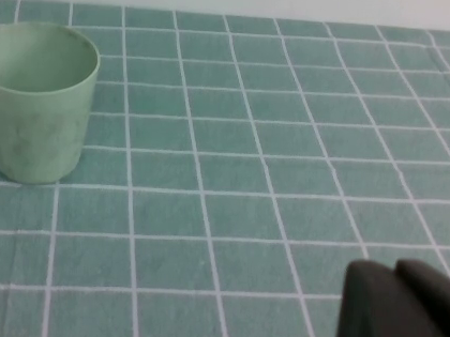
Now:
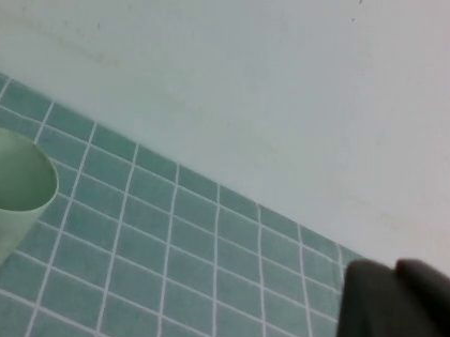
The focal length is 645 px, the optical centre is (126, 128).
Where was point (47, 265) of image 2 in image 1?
[126, 149]
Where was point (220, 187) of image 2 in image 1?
[276, 21]
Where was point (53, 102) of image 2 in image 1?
[71, 3]
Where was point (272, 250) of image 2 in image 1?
[357, 59]
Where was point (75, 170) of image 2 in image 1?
[119, 57]
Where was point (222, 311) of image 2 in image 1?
[326, 131]
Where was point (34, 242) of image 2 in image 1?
[104, 133]
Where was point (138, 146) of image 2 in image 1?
[175, 12]
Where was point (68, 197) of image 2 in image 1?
[121, 82]
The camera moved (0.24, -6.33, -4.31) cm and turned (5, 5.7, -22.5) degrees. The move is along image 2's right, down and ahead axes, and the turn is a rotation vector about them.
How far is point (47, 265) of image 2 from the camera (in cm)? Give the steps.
Same point in image 1: (126, 149)
Lens distortion: small
With the camera's turn undone = (126, 149) rotated by (-5, -5.7, 22.5) degrees = (44, 190)
Shift in y = 190 - 265 = -75 px
Pixels from centre = 190 - 128 = 62 px
Depth = (focal length × move down - pixels from centre × move ahead) / shift = (645 × (-6.33) - 62 × (-4.31)) / (-75) = (-4082.85 - (-267.22)) / (-75) = -3815.63 / (-75) = 50.9 cm
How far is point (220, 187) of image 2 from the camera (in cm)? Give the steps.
Same point in image 1: (276, 21)
Lens distortion: small
With the camera's turn undone = (276, 21) rotated by (-5, -5.7, 22.5) degrees = (228, 130)
Shift in y = 130 - 187 = -57 px
Pixels from centre = 130 - 128 = 2 px
Depth = (focal length × move down - pixels from centre × move ahead) / shift = (645 × (-6.33) - 2 × (-4.31)) / (-57) = (-4082.85 - (-8.62)) / (-57) = -4074.23 / (-57) = 71.5 cm
